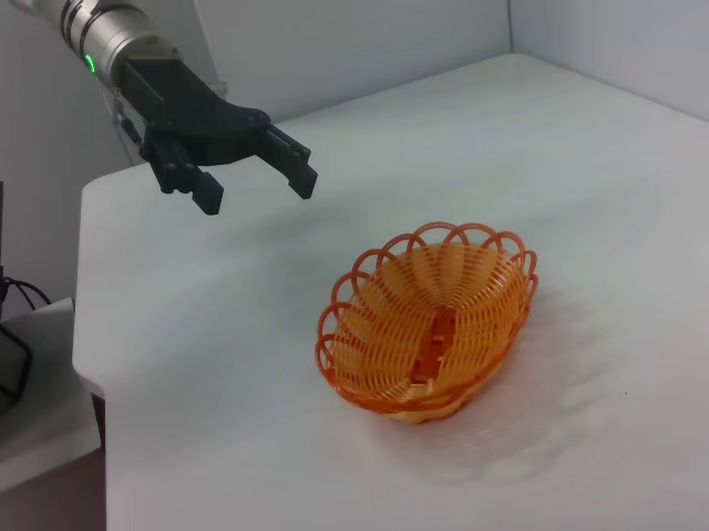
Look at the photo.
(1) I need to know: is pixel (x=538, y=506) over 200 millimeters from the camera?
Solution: yep
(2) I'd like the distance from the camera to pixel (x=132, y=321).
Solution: 549 millimeters
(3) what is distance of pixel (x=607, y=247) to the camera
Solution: 501 millimeters
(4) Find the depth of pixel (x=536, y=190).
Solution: 597 millimeters
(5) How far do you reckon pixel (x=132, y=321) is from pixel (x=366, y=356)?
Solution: 219 millimeters
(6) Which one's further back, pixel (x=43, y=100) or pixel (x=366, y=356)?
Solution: pixel (x=43, y=100)
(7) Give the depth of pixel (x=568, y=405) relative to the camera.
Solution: 379 millimeters
